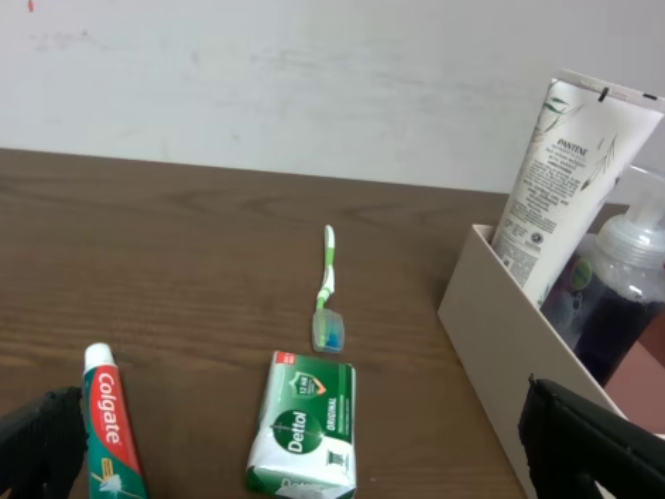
Operator: Which of the green soap packet located at (301, 464) or the spray bottle located at (609, 296) would come nearer the other if slid leftward in the camera's view?
Robot: the spray bottle
Operator: As the camera sees it, on which side, left or right, is the toothpaste tube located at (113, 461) free to be touched without a sideways swipe also catching the green soap packet located at (301, 464)?
Robot: left
Operator: If this photo were rotated 90 degrees clockwise, would the toothpaste tube be below or above the spray bottle located at (609, 296)?
Robot: above
